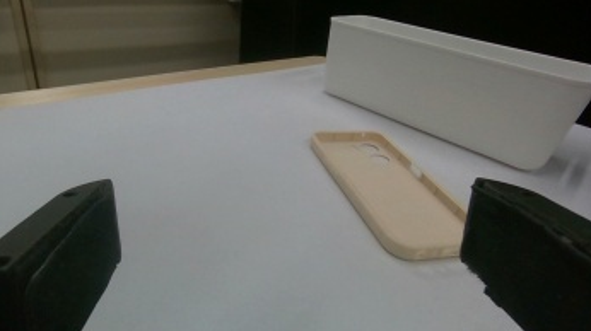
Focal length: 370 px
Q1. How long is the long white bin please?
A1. 25.4 centimeters

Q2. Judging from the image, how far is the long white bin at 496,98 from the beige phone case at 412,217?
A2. 17.0 centimeters

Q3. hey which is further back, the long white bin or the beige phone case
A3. the long white bin

